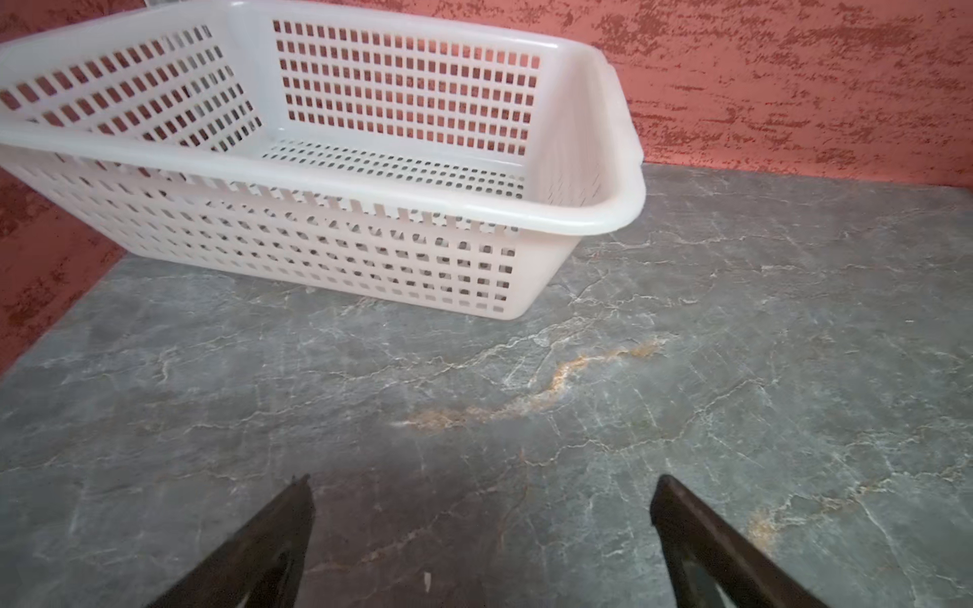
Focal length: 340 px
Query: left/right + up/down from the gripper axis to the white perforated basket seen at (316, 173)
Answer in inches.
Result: 2.4 in to the left, 2.8 in up
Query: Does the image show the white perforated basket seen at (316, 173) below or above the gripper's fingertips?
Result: above
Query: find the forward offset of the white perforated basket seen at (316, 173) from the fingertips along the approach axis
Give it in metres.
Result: 0.076 m
